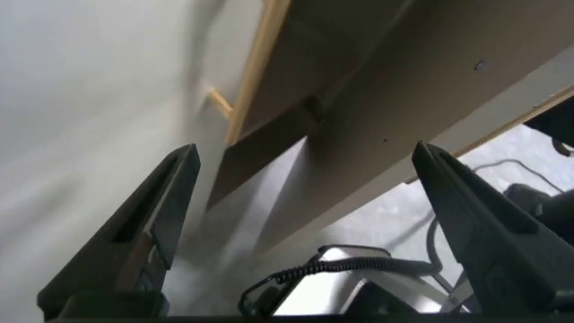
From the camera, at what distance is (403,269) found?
2.069ft

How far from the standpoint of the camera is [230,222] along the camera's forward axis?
0.770 meters

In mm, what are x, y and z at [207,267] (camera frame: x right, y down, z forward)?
(-184, 245, 702)

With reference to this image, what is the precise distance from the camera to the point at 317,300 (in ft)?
1.712

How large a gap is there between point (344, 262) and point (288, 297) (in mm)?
133

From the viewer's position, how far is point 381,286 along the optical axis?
1.873 feet

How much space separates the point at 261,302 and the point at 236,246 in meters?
0.250

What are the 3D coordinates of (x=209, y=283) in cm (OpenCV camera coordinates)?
(-17.7, 27.6, 68.9)

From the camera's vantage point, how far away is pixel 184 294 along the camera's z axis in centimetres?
65.9

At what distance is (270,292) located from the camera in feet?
1.732

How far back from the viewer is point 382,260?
603 mm

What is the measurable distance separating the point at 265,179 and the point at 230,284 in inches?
11.70

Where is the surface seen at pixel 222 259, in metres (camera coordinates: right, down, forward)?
(-0.152, 0.232, 0.723)

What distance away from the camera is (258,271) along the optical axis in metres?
0.745

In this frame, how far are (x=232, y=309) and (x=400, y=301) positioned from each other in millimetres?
374

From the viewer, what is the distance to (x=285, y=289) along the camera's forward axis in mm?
520
